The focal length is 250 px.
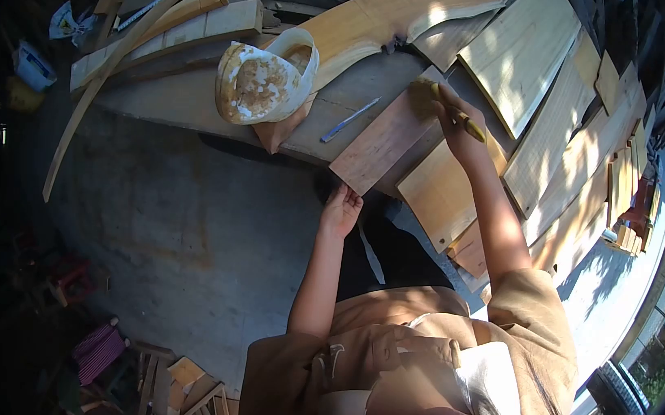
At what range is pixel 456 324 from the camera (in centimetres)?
26.3

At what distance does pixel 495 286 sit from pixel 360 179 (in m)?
0.30

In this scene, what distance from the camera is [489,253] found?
0.33m

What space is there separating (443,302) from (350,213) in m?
0.28

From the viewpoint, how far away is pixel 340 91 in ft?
1.38

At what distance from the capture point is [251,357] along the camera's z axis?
1.025ft

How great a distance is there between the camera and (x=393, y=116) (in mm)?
412

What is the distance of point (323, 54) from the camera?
1.217 ft

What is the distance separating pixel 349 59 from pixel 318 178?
0.78 metres

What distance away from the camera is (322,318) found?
399 millimetres

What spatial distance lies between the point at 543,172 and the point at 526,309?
0.42m

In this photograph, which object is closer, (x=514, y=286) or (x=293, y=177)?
(x=514, y=286)

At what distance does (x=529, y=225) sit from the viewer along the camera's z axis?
0.51 metres

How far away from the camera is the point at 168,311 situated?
1.42 meters

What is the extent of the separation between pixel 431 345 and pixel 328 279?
0.833 ft

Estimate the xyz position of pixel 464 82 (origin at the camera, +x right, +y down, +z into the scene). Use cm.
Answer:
(27.2, -25.6, 41.4)

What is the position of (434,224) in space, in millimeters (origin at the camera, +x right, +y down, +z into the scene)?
(208, 35, 477)

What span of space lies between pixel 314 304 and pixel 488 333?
0.935 ft

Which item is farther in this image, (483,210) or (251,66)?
(483,210)

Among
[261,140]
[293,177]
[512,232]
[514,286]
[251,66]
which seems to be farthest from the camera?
[293,177]

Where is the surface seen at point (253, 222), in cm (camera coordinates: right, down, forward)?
(-40.4, 7.8, 123.6)

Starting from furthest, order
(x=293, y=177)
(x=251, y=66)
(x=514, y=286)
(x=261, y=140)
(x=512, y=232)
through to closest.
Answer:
(x=293, y=177), (x=261, y=140), (x=512, y=232), (x=514, y=286), (x=251, y=66)
